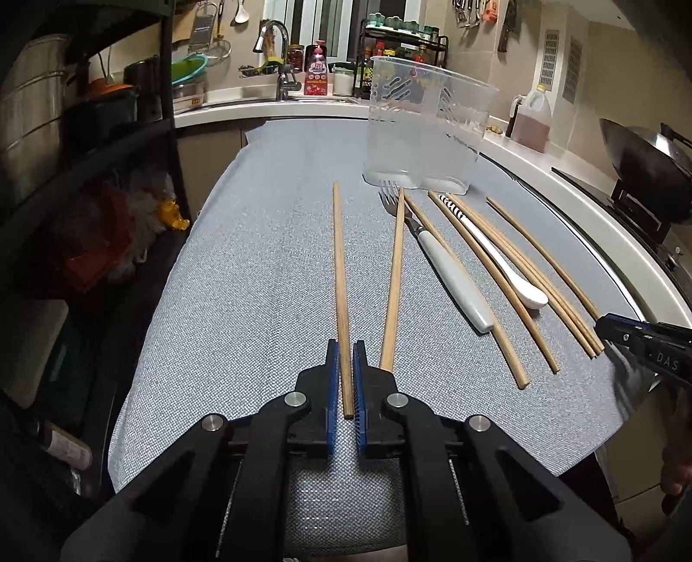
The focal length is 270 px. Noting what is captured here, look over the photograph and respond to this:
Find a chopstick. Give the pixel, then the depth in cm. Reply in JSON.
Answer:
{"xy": [340, 281], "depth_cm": 16.9}

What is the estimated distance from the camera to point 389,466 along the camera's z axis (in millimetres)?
89

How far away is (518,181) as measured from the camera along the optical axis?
404mm

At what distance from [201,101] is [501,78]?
126.2cm

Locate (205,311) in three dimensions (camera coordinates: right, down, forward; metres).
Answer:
(-0.083, 0.018, 0.140)

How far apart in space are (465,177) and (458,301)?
0.225 metres

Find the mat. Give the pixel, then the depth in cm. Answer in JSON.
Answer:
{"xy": [260, 268], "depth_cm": 17.2}

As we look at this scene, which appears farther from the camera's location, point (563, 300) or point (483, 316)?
point (563, 300)

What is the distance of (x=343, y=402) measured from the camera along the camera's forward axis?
0.109 metres

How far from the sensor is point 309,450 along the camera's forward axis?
59mm

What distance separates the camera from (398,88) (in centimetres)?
22.2

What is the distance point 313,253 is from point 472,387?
137 mm

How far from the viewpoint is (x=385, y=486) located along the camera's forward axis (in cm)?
8.2

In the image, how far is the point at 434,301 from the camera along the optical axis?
0.542 feet

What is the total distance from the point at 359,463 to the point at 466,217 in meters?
0.257

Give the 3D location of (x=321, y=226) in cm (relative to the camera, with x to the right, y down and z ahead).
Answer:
(-2.1, -4.6, 21.9)

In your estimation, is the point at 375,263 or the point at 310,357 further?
the point at 375,263

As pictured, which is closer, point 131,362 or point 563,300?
point 563,300

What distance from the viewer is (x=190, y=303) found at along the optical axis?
0.143 meters
